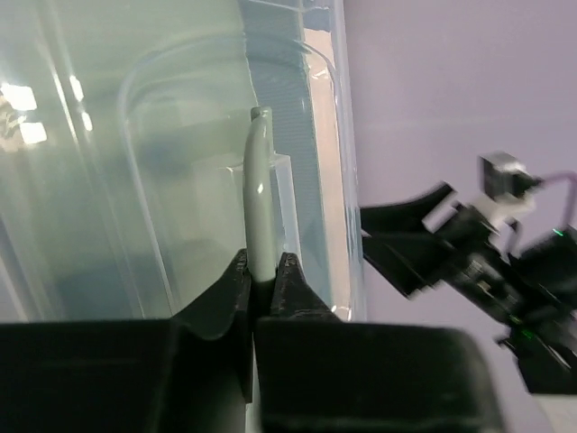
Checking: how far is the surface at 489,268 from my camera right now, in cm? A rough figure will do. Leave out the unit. 35
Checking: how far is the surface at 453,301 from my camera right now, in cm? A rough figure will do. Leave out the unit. 71
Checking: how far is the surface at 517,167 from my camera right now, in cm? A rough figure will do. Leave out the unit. 33
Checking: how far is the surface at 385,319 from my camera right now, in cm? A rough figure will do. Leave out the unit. 81
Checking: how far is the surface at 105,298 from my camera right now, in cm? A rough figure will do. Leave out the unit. 19
